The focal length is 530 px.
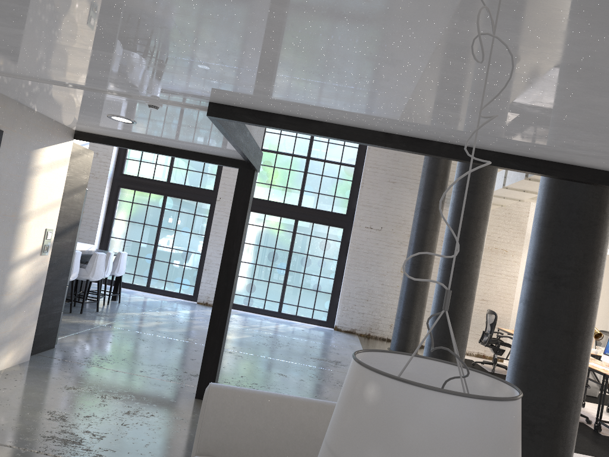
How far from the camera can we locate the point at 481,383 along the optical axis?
44.8 inches

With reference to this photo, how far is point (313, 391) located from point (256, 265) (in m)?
6.01

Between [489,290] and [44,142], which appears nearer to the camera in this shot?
[44,142]

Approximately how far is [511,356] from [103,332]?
5.18 metres

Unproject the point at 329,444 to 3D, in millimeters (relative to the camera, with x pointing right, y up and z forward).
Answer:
(47, -394, 1000)

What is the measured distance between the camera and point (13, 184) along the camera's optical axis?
14.3 ft

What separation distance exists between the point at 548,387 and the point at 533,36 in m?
2.85

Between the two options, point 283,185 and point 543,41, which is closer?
point 543,41

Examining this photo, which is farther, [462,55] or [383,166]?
[383,166]

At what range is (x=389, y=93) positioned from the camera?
2.34m

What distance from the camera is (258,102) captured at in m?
2.91

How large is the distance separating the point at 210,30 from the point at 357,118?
1.08 metres

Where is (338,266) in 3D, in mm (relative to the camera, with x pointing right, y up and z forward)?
(739, -664, 11591)

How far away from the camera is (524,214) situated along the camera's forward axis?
11205 millimetres

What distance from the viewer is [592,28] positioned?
1482mm

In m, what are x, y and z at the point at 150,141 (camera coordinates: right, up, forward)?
(-1.46, 0.90, 5.02)

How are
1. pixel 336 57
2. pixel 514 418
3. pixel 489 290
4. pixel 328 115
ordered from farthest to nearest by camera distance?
pixel 489 290 > pixel 328 115 > pixel 336 57 > pixel 514 418

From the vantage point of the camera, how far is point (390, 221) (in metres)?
11.3

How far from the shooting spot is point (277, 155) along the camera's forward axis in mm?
11815

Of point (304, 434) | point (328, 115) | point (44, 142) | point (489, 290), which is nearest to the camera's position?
point (304, 434)

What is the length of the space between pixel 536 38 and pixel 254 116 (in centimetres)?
178

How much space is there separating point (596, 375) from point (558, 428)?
6.25 meters

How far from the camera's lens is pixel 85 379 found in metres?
4.86
